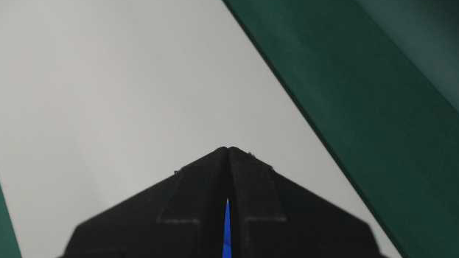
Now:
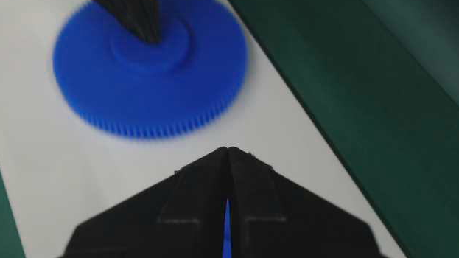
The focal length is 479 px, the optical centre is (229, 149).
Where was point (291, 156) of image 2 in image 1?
[285, 156]
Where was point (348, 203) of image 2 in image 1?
[343, 202]
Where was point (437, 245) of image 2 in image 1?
[432, 244]
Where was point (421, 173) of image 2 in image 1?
[415, 172]
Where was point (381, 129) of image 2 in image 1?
[376, 128]
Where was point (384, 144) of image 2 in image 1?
[378, 143]
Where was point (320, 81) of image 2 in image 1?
[315, 81]
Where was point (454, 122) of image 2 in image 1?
[449, 121]
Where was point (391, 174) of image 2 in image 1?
[386, 173]
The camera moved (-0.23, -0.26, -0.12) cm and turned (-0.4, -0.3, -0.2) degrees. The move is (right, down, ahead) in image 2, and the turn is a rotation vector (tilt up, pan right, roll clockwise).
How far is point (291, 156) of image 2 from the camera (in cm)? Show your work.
In image 1: (285, 156)
Lens distortion: small
Without the rotation = (285, 156) rotated by (0.4, 0.3, 0.2) degrees = (288, 153)
Disparity in x = 288 − 291 = -3 px, too small to triangulate
Depth ≈ 35.4 cm
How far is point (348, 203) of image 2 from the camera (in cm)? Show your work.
In image 1: (343, 202)
Lens distortion: small
Without the rotation = (343, 202) rotated by (0.4, 0.3, 0.2) degrees = (345, 199)
Disparity in y = 199 − 203 = -4 px, too small to triangulate
Depth ≈ 33.4 cm
